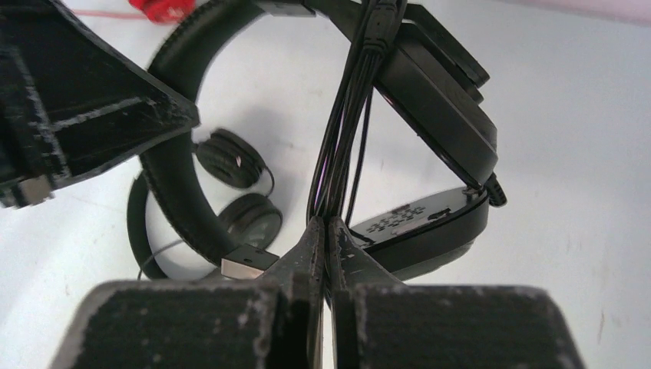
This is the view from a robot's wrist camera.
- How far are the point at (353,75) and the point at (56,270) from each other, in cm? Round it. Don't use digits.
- Forty-four centimetres
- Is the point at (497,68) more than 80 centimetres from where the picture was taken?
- Nope
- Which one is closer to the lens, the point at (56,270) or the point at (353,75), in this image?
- The point at (353,75)
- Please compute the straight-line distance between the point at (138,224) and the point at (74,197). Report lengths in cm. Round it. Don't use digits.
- Eleven centimetres
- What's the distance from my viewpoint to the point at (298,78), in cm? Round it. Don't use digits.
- Forty centimetres
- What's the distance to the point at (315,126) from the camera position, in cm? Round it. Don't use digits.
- Thirty-eight centimetres
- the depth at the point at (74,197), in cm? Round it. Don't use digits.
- Forty-one centimetres
